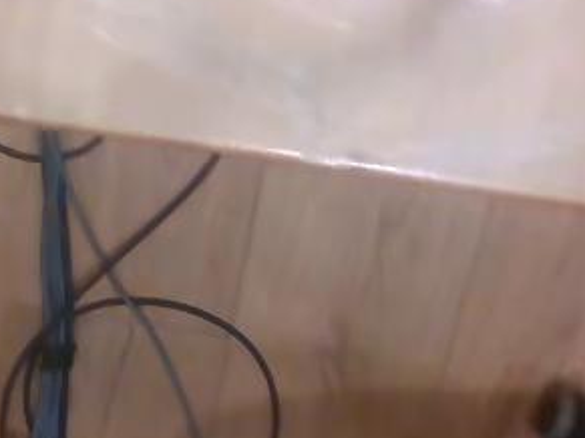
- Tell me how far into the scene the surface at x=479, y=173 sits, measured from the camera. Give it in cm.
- 25.2 centimetres
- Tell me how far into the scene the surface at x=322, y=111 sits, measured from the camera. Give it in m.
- 0.245 metres
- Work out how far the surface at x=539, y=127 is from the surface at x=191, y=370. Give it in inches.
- 16.2 inches
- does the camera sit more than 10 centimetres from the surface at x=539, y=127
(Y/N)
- Y
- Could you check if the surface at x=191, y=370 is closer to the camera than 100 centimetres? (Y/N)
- Y
